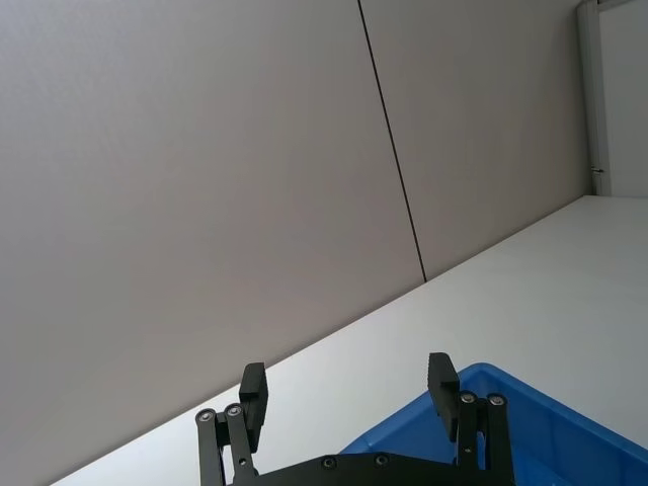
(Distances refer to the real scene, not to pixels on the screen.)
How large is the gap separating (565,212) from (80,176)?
2.631ft

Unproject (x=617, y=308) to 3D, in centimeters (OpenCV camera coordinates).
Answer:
(34.3, 8.4, 46.4)

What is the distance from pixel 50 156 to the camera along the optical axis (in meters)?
0.408

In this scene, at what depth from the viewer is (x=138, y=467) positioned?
437 millimetres

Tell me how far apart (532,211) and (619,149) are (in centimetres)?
18.5

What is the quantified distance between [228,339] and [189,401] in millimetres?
92

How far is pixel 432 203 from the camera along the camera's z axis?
64.2 cm

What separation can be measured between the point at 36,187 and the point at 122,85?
13.9 centimetres

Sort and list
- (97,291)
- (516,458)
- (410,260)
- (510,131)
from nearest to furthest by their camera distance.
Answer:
(516,458) → (97,291) → (410,260) → (510,131)

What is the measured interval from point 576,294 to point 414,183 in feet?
0.875

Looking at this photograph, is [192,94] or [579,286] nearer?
[192,94]

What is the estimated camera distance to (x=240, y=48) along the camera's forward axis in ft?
1.563

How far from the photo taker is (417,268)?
64.9 centimetres

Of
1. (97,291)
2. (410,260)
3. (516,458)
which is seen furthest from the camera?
(410,260)

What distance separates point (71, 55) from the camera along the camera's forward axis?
0.405 meters

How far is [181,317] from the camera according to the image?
0.490 m

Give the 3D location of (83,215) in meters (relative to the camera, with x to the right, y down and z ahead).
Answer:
(-0.262, -0.024, 0.429)

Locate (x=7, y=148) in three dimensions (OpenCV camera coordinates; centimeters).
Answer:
(-31.6, -8.8, 39.2)

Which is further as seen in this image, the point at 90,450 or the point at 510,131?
the point at 510,131

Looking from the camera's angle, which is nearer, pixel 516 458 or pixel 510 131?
pixel 516 458

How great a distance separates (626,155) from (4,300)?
0.950 meters

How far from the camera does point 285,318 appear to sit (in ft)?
1.824

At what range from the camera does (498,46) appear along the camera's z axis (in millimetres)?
648
